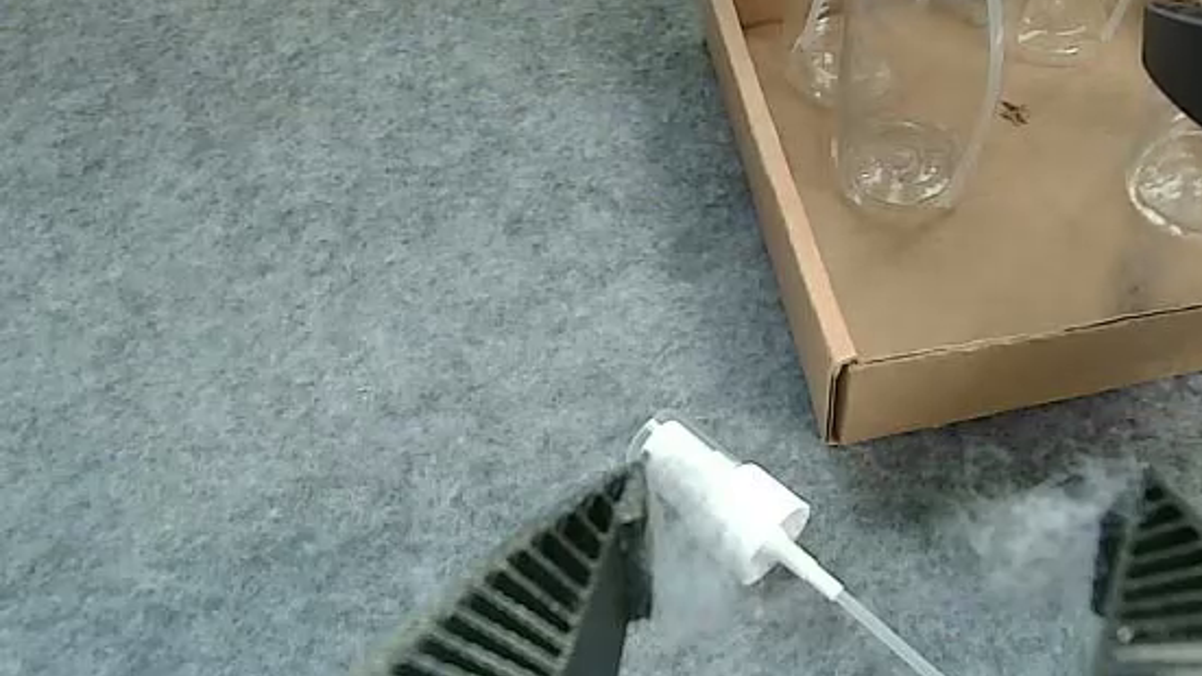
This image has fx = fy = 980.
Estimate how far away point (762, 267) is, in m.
0.268
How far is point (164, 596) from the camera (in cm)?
23.2
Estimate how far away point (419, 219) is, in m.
0.284
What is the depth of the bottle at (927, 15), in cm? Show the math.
Physical size ≈ 3.6 cm
Edges: (850, 5), (1010, 27)
Apparent size = sqrt((1010 - 850)^2 + (27 - 5)^2) = 162 px
Distance = focal length * physical size / apparent size = 980 * 3.6 / 162 = 21.8 cm
